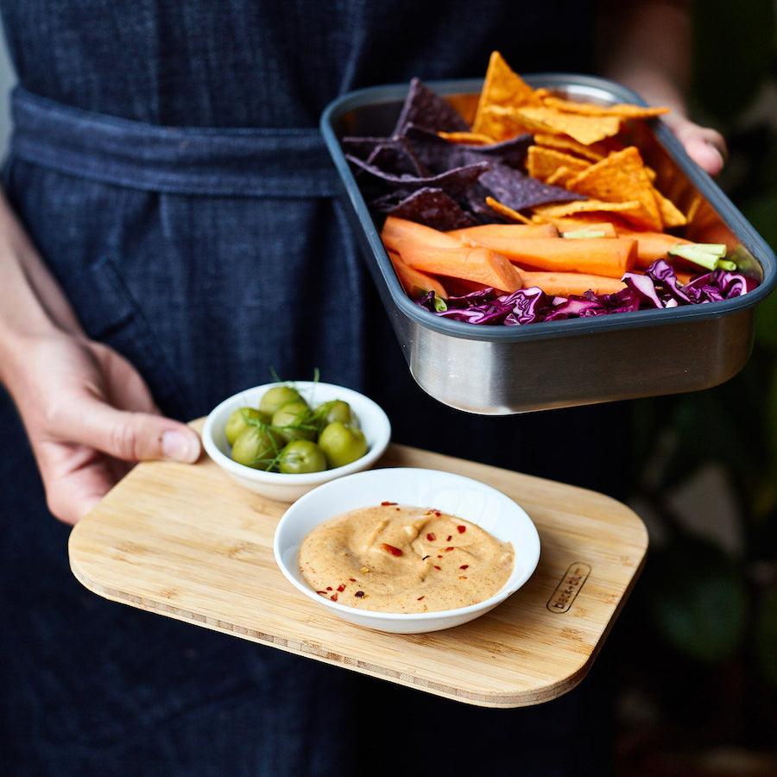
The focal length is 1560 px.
(1) Estimate the actual length of the white ceramic bowl near [420, 495].
Solution: about 11.1 cm
(2) Compute the real length of the blue corn tortilla chip near [415, 182].
Solution: about 6.4 cm
(3) how long the small white bowl with olives near [295, 436] is?
Solution: about 8.5 cm
(4) how far is the white ceramic bowl near [420, 495] from the small white bowl with olives near [295, 436] in real life
Solution: about 6.9 cm
(5) What is the depth value of the small white bowl with olives near [295, 436]?
Solution: about 71.0 cm
(6) I want to know how far the carrot stick near [568, 253] is from the orange tortilla chip near [603, 109].
Solution: about 12.9 cm
